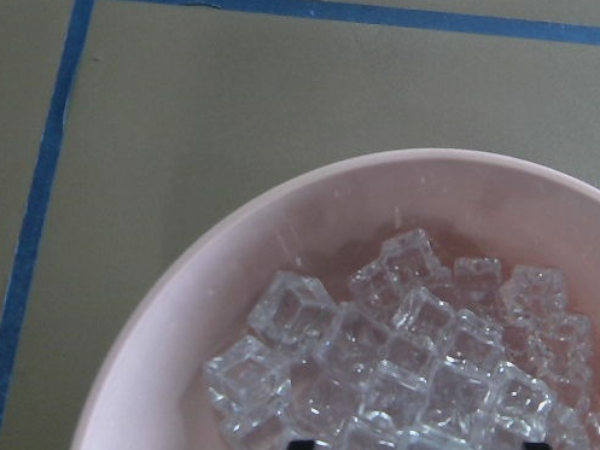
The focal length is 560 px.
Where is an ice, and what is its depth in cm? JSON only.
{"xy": [292, 313], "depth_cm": 21.8}
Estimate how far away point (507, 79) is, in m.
0.282
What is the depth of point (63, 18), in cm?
27.8
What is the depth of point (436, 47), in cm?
28.4
